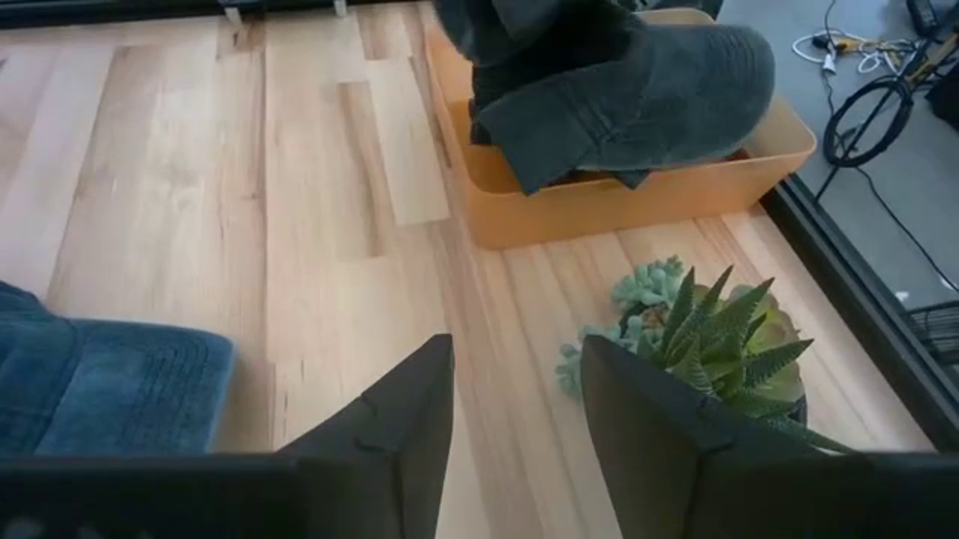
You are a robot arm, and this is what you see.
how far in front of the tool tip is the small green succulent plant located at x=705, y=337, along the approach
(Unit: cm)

about 8.1 centimetres

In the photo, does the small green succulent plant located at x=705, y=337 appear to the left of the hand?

no

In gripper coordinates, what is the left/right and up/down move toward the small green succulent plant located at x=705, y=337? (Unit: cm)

8.3 centimetres to the right; 3.9 centimetres down

